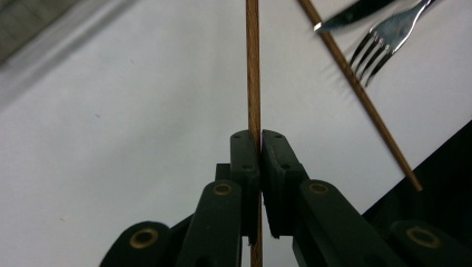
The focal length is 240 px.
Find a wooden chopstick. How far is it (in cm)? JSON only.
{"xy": [409, 171], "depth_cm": 16.7}
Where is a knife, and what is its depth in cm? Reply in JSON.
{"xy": [350, 13], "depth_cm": 17.0}
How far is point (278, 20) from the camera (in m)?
0.17
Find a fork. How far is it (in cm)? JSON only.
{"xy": [389, 35], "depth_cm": 16.9}
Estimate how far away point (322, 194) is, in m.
0.07
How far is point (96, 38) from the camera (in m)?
0.17
